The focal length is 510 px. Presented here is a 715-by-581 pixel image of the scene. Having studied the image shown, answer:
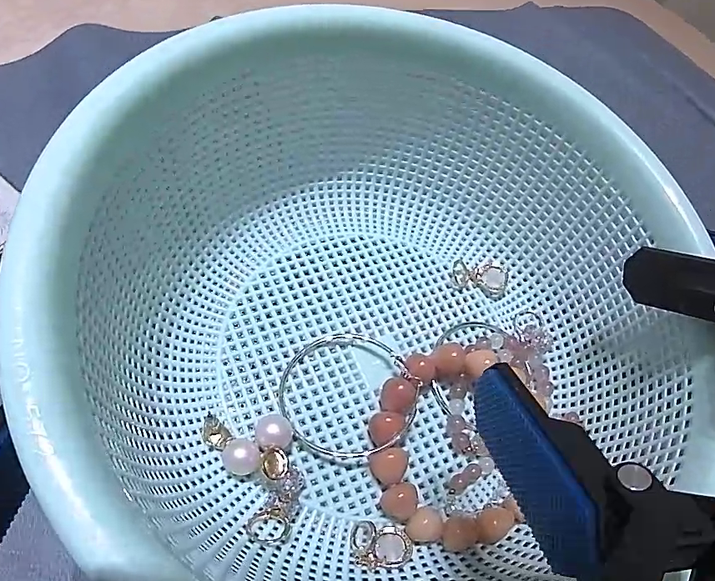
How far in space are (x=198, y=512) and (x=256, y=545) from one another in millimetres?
20

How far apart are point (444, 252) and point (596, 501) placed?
0.481 ft

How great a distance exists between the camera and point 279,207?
7.85 inches

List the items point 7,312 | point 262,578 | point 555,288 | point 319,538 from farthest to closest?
point 555,288 > point 319,538 > point 262,578 > point 7,312

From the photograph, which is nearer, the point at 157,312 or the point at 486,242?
the point at 157,312

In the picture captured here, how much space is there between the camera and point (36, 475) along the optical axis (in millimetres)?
78

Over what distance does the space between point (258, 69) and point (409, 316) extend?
106mm

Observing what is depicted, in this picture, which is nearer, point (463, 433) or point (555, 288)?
point (463, 433)

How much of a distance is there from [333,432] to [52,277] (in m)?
0.104

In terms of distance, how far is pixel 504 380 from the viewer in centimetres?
11.2

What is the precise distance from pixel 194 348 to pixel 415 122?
0.395 feet

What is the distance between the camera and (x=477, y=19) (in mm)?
433

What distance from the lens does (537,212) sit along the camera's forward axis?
199 mm

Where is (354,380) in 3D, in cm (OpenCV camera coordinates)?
(0.0, 3.2, 18.2)

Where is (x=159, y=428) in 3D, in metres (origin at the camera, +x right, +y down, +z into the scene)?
(-0.058, 0.043, 0.144)

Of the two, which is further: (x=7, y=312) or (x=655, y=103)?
(x=655, y=103)

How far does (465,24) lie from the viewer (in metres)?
0.419

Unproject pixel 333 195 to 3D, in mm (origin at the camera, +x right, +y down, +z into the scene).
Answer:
(-10, -38, 207)

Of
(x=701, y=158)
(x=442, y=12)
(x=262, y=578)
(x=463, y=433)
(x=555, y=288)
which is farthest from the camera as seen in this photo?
(x=442, y=12)

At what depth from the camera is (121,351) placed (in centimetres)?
13.7

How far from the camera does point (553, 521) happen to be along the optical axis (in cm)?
8.3

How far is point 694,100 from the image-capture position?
0.406 metres

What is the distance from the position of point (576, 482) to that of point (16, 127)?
1.112 ft
